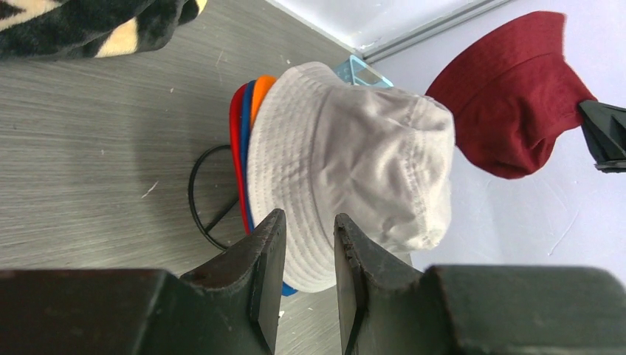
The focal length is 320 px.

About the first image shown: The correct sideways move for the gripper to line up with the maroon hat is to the right.
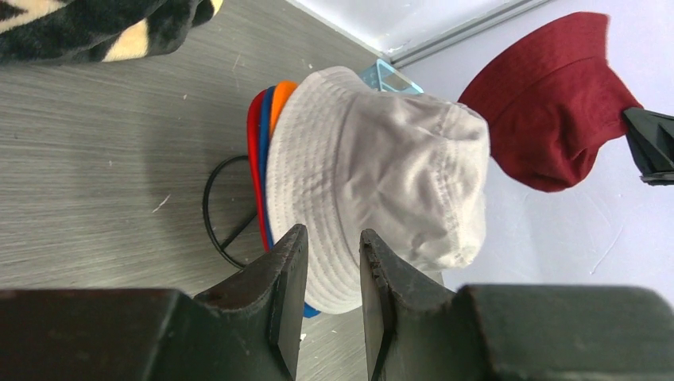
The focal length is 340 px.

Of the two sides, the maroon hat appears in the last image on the right.
